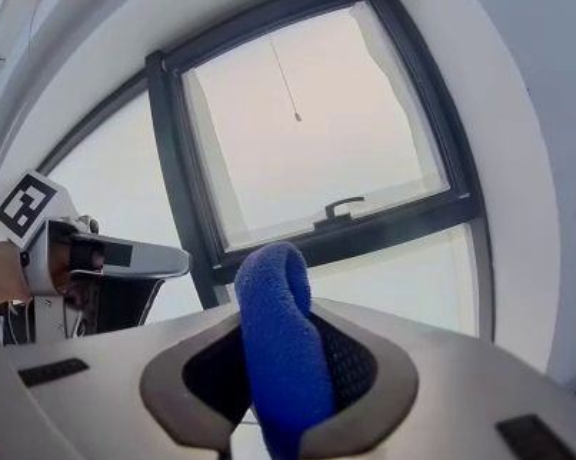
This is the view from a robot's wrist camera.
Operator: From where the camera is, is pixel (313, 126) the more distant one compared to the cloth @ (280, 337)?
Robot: yes
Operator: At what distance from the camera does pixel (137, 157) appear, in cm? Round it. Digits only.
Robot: 79
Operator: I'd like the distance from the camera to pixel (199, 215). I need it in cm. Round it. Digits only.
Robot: 70
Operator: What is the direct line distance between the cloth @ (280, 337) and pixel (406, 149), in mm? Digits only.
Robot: 708
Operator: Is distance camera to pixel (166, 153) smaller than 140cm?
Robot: yes
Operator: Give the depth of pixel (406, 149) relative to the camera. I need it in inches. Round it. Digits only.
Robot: 24
